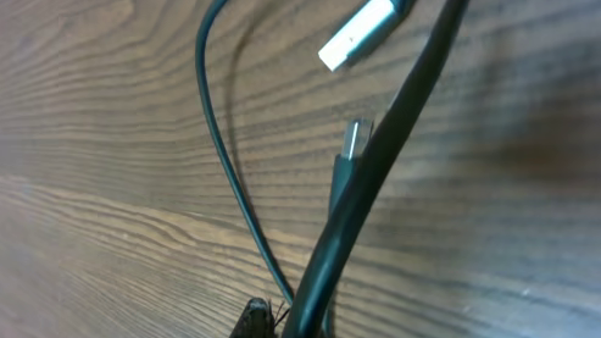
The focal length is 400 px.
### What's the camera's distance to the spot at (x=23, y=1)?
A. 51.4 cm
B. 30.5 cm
B.

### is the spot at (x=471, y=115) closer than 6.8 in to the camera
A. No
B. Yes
B.

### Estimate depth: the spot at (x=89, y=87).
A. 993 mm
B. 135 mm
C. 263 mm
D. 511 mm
C.

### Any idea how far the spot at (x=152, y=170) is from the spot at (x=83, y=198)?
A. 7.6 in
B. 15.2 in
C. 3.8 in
C.

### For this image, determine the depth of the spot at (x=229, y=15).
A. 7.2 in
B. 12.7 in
A.

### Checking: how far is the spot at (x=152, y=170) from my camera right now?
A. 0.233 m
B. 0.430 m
A.

